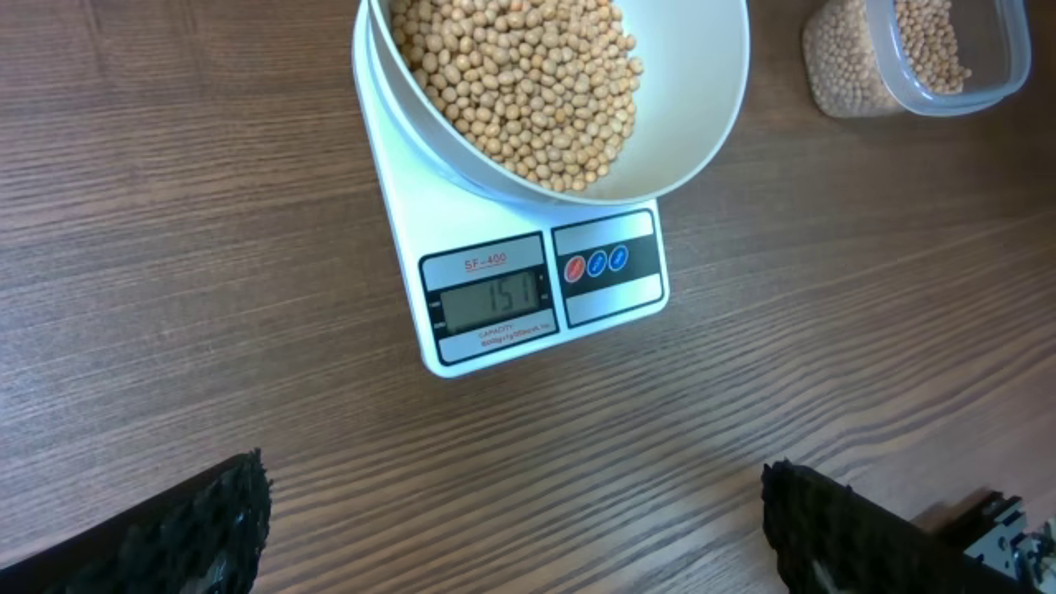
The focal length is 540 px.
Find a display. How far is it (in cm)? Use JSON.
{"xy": [485, 302], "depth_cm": 27.0}
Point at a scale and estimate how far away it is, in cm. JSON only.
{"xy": [530, 274], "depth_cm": 27.9}
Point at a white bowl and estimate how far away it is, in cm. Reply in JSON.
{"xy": [690, 33], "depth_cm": 25.8}
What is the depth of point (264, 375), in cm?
24.5
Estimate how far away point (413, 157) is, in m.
0.254
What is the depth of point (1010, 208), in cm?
50.5
